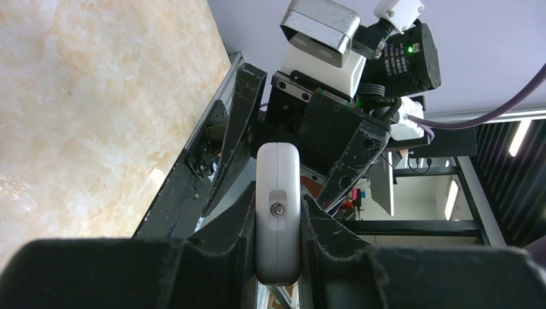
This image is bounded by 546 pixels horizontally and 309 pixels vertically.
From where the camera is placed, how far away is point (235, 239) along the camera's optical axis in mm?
78

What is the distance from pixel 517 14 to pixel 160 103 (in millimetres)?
766

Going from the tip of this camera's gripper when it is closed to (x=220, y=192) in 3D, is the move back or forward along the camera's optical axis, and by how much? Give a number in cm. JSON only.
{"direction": "forward", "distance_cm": 8.0}

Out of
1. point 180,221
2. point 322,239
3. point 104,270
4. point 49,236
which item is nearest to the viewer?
point 104,270

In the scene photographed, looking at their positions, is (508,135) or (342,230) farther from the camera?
(508,135)

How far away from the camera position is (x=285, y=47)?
0.73m

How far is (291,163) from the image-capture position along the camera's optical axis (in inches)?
4.14

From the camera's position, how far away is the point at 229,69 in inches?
28.15

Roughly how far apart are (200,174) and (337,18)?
1.454 ft

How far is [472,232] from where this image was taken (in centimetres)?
387.2

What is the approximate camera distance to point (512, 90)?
28.81 inches

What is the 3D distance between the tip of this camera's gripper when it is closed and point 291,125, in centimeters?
10.0

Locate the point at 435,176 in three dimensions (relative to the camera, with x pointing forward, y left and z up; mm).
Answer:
(4929, -2818, -383)

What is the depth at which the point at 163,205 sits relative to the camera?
44.6 cm

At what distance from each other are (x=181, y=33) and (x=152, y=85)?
14.7 cm

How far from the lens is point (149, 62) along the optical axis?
44.0cm

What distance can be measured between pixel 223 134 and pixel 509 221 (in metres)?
4.20

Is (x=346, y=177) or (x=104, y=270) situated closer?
(x=104, y=270)

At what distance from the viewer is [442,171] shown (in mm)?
4849

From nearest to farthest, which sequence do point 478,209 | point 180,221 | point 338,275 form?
1. point 338,275
2. point 180,221
3. point 478,209

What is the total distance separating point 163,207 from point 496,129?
4.47m

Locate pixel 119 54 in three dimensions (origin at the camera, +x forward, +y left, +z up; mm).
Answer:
(383, 220, 139)

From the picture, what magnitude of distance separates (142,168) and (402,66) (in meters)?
0.37

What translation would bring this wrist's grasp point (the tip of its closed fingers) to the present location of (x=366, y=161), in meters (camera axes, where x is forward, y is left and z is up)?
(0.044, -0.062, 0.014)

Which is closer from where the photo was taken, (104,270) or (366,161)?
(104,270)

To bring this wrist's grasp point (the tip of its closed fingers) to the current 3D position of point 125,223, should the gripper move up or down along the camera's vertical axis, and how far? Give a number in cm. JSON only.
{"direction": "down", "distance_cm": 7.4}

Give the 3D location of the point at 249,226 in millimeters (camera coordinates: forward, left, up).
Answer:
(92, 9, -24)
